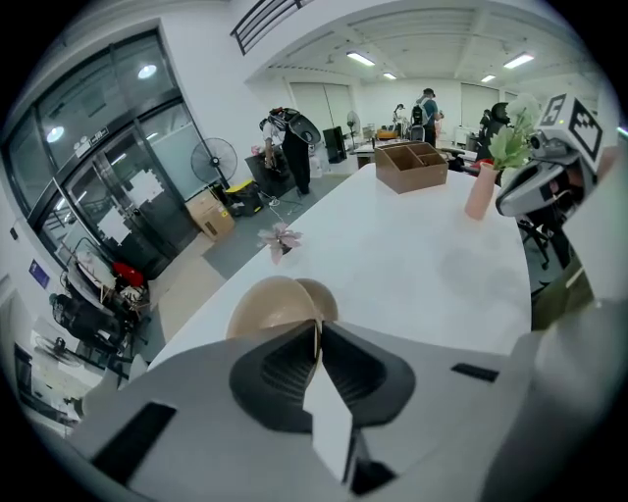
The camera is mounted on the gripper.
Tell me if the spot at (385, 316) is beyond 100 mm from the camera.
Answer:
Yes.
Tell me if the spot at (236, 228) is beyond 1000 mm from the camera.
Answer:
Yes.
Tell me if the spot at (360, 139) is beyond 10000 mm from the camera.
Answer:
No.
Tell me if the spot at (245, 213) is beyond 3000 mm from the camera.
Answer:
No.
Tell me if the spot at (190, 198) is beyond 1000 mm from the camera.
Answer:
Yes.
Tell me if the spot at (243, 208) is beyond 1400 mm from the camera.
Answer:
Yes.
